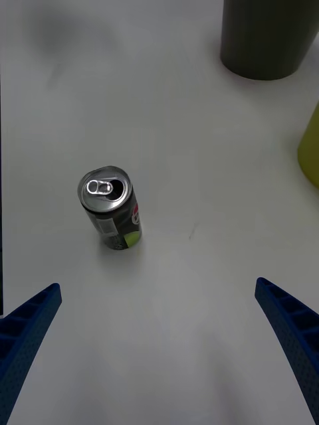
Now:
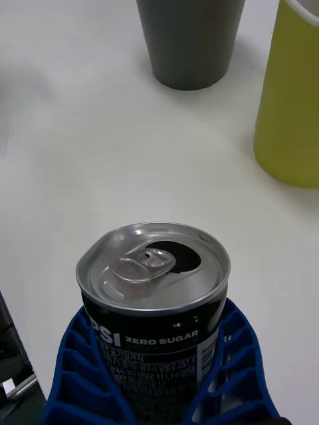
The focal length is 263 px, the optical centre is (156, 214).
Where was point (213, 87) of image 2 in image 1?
[277, 83]
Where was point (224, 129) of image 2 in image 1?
[274, 124]
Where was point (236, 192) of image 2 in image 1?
[266, 184]
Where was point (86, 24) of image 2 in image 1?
out of view
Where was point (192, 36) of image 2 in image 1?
[272, 17]
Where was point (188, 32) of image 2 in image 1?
[269, 12]
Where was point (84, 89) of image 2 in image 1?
[149, 53]
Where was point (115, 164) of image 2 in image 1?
[154, 124]
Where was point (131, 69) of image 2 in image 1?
[201, 47]
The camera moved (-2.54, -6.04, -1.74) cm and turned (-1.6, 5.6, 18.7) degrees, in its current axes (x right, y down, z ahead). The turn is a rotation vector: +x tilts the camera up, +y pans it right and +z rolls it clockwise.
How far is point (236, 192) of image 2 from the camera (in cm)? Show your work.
Match in image 1: (266, 184)
Lens distortion: small
Corrected for the turn = (266, 184) rotated by (1.6, -5.6, -18.7) degrees = (222, 149)
Disparity in y = 149 - 192 = -43 px
Pixels from centre = 149 - 214 = -65 px
Depth = (focal length * move down - pixels from centre * move ahead) / disparity = (263 * (-6.04) - (-65) * (-1.74)) / (-43) = (-1588.52 - 113.1) / (-43) = -1701.62 / (-43) = 39.6 cm
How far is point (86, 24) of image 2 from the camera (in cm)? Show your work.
Match in image 1: out of view, so can't triangulate
Depth: about 63.1 cm
